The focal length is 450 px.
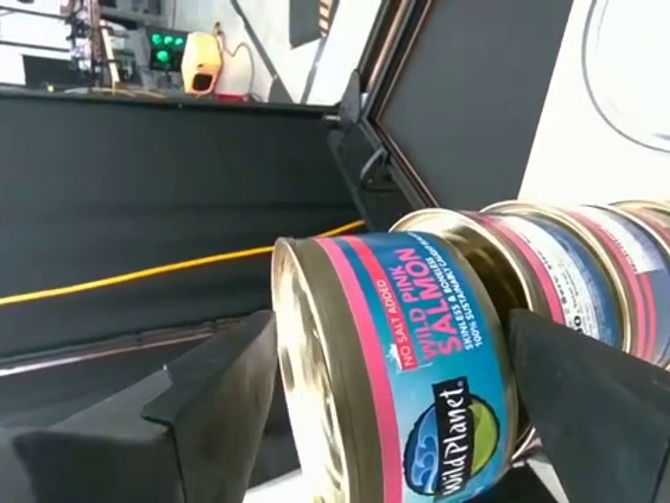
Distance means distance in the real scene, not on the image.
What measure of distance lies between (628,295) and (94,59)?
508.7cm

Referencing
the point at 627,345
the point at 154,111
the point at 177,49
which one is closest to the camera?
the point at 627,345

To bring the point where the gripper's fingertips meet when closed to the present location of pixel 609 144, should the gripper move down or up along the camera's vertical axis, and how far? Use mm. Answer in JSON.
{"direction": "up", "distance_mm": 83}

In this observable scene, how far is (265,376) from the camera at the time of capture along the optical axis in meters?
0.093

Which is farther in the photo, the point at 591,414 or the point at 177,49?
the point at 177,49

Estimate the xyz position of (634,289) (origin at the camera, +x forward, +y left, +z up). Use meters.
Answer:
(0.135, -0.093, -0.012)

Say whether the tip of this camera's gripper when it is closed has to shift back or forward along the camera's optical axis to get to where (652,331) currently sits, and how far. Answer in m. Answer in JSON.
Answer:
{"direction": "forward", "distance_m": 0.029}

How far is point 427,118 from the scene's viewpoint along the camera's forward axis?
24.23 inches

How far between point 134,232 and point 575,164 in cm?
168.2

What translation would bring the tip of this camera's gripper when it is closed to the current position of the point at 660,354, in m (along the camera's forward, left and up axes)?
(0.037, -0.095, -0.014)

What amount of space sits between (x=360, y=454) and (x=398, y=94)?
2.114 feet

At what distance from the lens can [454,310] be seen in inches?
4.11

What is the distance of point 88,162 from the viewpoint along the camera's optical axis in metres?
1.637

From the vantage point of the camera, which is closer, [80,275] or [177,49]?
[80,275]

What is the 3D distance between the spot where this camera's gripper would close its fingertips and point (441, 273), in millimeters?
19

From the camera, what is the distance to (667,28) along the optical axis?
148mm

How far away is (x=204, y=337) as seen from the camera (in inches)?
68.67

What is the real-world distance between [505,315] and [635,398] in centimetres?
5.1

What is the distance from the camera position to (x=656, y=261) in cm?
14.6

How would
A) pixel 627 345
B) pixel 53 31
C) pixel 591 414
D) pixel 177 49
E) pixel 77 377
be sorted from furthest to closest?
pixel 177 49, pixel 53 31, pixel 77 377, pixel 627 345, pixel 591 414

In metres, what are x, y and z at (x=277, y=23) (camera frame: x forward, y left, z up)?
(3.420, 0.431, 1.713)

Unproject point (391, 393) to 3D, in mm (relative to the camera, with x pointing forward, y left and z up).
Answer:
(95, -12, -30)

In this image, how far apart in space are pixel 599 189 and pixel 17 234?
174.9 centimetres

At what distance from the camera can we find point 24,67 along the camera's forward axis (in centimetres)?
403.4

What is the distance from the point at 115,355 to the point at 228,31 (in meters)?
3.795

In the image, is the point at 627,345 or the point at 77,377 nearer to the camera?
the point at 627,345

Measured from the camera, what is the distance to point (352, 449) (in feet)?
0.306
